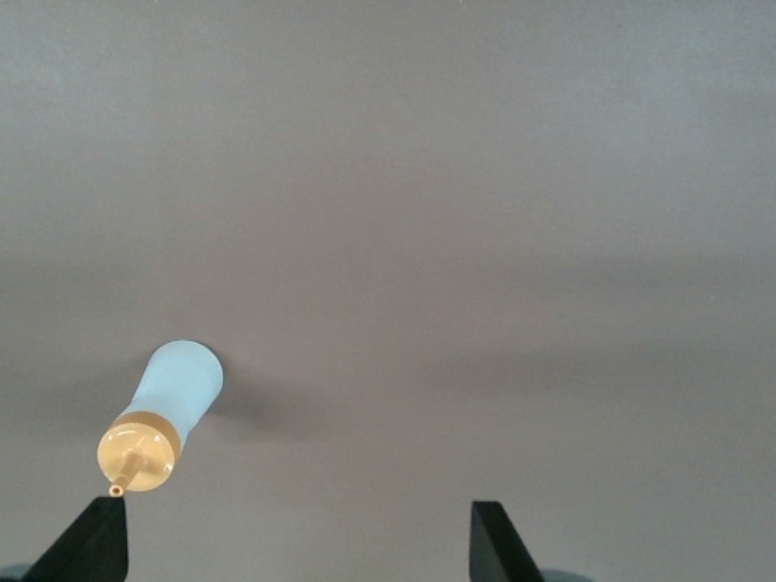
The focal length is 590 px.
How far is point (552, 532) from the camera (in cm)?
59.5
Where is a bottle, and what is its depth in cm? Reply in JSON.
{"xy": [144, 441], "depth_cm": 39.7}
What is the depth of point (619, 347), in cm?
54.3
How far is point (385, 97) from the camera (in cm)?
48.7
